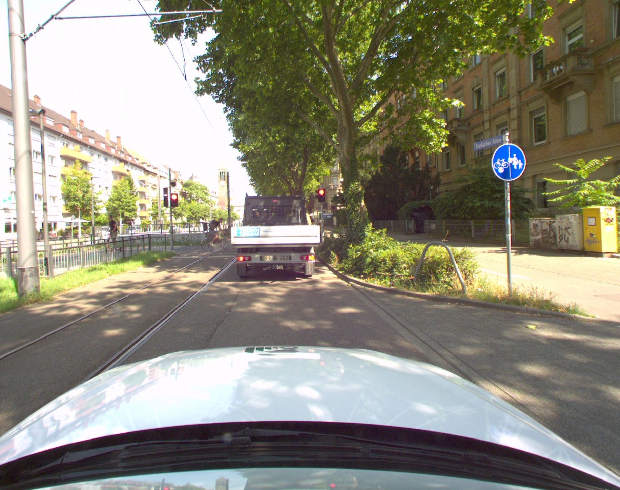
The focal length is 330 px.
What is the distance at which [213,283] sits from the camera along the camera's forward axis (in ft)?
26.2

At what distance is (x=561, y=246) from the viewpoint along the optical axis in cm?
1100

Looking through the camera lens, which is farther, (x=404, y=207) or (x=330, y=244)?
(x=404, y=207)

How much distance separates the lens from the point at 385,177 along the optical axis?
1150 inches

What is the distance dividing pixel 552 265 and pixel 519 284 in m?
2.70

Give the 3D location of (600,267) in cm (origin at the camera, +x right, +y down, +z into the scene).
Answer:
(661, 47, 865)

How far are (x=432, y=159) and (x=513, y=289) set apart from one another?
27.9 metres

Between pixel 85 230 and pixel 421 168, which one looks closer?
pixel 421 168

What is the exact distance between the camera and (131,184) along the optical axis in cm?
5491

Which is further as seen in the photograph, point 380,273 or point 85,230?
point 85,230

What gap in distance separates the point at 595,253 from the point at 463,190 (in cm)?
721

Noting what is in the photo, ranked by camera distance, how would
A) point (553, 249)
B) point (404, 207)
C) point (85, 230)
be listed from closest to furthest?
1. point (553, 249)
2. point (404, 207)
3. point (85, 230)

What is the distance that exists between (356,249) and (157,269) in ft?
20.8

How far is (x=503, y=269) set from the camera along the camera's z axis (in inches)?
354

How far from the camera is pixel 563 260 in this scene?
9767 mm

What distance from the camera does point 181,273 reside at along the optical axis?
9380 millimetres

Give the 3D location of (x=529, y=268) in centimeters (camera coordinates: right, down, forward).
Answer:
(536, 53, 910)

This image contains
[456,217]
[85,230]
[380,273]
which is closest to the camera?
[380,273]

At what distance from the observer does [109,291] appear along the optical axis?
23.0ft

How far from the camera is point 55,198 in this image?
4295 centimetres

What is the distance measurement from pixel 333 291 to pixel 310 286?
0.66 m

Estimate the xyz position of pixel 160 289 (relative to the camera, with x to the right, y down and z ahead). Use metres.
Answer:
(-3.49, 1.01, 7.27)

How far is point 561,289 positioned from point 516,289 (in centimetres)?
101
